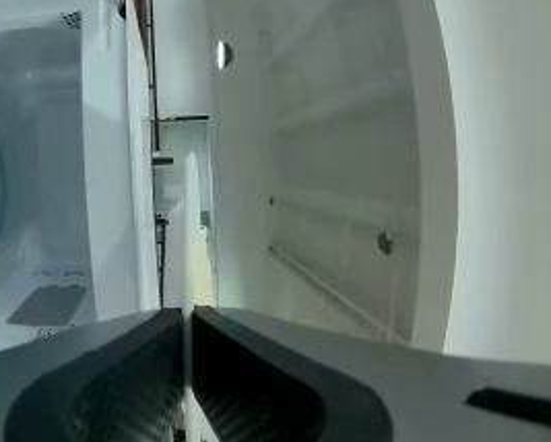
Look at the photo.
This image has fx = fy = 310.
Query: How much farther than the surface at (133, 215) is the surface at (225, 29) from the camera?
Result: Something like 4.71 meters.
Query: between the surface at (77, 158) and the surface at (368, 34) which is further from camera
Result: Probably the surface at (368, 34).
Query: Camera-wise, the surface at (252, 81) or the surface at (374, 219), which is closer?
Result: The surface at (374, 219) is nearer.
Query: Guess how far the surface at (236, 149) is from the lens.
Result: Approximately 5.62 meters.
